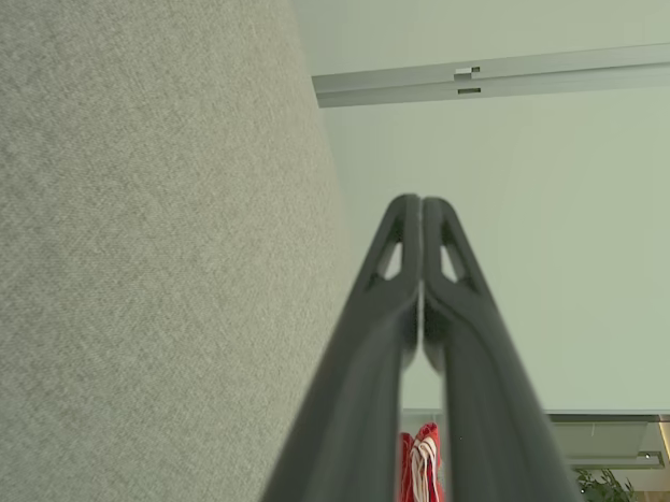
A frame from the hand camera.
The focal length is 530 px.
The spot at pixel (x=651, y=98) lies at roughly 67.3 cm from the camera.
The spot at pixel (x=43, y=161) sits 16.5 cm from the camera.
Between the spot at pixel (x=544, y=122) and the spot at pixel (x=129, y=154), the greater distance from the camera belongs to the spot at pixel (x=544, y=122).
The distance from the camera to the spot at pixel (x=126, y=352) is 20.4 cm.
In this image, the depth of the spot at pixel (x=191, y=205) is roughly 23.7 cm.
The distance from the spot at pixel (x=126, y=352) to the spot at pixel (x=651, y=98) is 74.6 cm.
